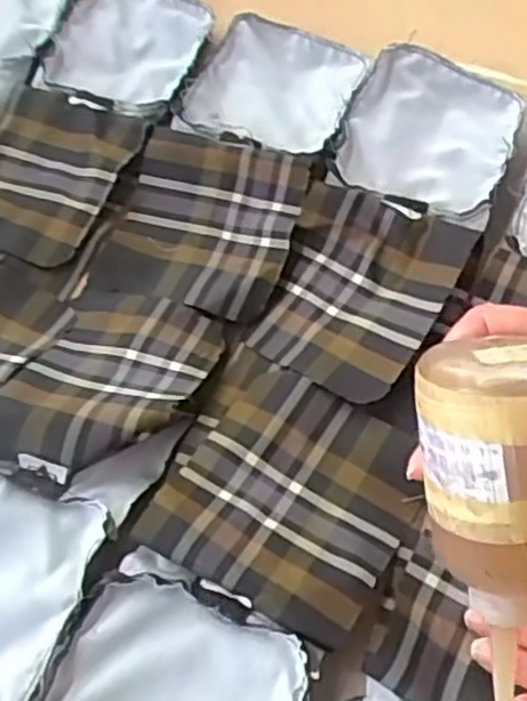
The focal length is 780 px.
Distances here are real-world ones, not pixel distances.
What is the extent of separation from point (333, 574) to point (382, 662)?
4.6 cm

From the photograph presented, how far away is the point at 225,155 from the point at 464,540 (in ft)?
1.024

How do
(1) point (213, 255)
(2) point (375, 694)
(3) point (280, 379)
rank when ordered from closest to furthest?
1. (2) point (375, 694)
2. (3) point (280, 379)
3. (1) point (213, 255)

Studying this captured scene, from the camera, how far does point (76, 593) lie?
389mm

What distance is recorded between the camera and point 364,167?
515 millimetres

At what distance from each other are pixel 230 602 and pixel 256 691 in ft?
0.137

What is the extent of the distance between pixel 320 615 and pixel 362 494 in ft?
0.240

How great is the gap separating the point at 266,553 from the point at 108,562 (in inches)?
3.18

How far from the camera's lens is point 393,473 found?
1.425ft

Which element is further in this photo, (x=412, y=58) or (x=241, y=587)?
(x=412, y=58)

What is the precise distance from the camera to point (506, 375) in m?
0.289

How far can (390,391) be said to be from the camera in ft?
1.466

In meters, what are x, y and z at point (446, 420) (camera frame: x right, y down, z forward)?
(0.069, 0.026, 0.296)

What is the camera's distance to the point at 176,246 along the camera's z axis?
1.690 ft

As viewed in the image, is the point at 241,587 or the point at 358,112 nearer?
the point at 241,587

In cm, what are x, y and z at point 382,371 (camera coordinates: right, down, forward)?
(6.9, 1.2, 45.5)

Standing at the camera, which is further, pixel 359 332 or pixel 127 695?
pixel 359 332

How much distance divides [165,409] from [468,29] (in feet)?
1.344

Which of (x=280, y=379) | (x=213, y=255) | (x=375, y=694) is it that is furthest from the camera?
(x=213, y=255)

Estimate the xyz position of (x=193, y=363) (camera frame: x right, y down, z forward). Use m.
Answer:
(-0.040, 0.007, 0.451)

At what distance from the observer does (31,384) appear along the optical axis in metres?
0.444

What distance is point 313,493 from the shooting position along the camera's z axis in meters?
0.424

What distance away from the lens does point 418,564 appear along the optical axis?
0.408 meters
